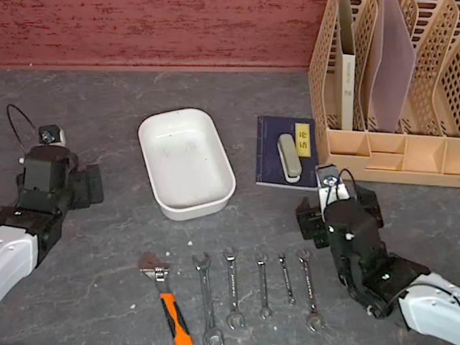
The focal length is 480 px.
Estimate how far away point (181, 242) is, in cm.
94.0
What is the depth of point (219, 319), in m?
0.846
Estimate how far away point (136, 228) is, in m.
0.957
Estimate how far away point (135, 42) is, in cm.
120.3
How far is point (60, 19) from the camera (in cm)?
115.3
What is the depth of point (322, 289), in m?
0.886
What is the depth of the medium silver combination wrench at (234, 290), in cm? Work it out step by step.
Real span: about 13.6 cm
Opposite edges: (232, 251), (236, 328)
Span in pixels = sqrt((236 - 232)^2 + (328 - 251)^2) = 77 px
Distance = focal length * real span / span in pixels = 480 * 13.6 / 77 = 84.8 cm
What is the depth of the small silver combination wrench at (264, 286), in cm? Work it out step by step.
Real span: about 10.3 cm
Opposite edges: (262, 257), (265, 316)
Span in pixels = sqrt((265 - 262)^2 + (316 - 257)^2) = 59 px
Distance = focal length * real span / span in pixels = 480 * 10.3 / 59 = 83.8 cm
